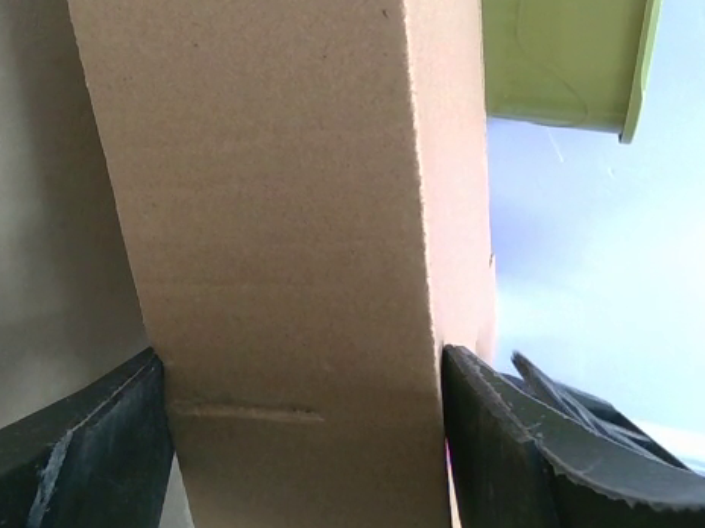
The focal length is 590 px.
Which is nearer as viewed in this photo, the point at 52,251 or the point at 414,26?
the point at 414,26

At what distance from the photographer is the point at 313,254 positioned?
0.11 meters

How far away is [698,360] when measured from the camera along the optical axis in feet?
2.61

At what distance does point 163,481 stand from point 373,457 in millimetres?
46

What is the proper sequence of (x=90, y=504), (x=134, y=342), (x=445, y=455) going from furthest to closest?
(x=134, y=342)
(x=445, y=455)
(x=90, y=504)

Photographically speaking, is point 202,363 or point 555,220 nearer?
point 202,363

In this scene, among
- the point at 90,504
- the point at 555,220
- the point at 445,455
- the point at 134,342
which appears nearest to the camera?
the point at 90,504

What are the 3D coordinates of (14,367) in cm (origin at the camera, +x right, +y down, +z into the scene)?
(-8.7, 2.7, 15.0)

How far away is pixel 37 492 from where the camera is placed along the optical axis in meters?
0.07

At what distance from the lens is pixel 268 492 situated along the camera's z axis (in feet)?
0.41

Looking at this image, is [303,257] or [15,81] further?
[15,81]

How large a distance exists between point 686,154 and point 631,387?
333mm

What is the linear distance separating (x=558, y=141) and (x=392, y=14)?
2.427 ft

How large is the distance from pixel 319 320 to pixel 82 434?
0.144 feet

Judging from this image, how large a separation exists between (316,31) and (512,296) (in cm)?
81.2

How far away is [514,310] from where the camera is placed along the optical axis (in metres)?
0.87

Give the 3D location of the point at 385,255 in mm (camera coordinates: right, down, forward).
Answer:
(6, -2, 105)

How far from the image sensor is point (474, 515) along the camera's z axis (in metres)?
0.11

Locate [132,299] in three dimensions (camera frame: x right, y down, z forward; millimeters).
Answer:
(-71, 11, 189)

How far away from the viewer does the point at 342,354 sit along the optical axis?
11.2cm

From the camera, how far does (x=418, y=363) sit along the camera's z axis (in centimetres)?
11.0

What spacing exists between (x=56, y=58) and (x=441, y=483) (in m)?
0.14

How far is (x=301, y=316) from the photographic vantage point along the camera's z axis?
0.364 ft
